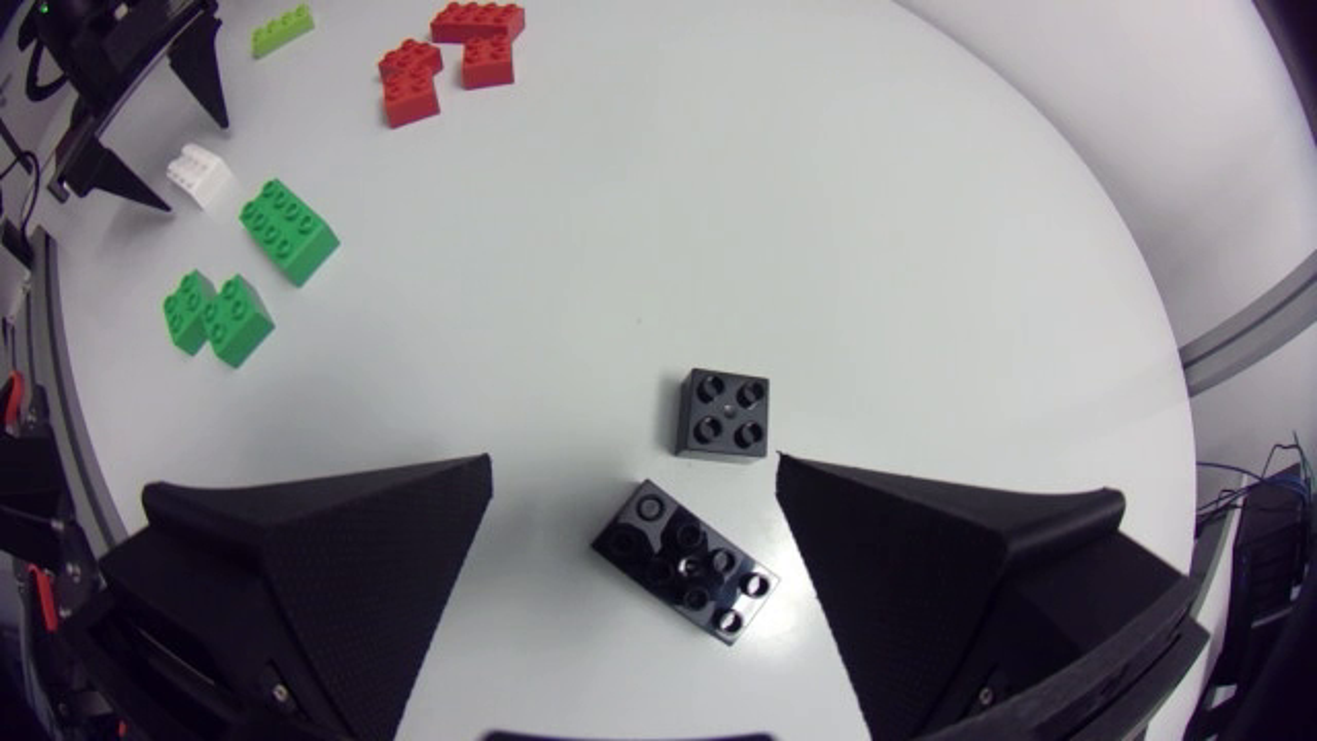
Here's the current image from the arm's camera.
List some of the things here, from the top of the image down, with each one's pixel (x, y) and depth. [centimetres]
1. red toy brick: [459, 21]; 25.1 cm
2. red toy brick: [410, 54]; 22.9 cm
3. red toy brick: [486, 60]; 23.3 cm
4. red toy brick: [410, 95]; 21.7 cm
5. green toy brick: [293, 235]; 17.5 cm
6. black toy brick: [721, 412]; 17.0 cm
7. black toy brick: [653, 540]; 14.9 cm

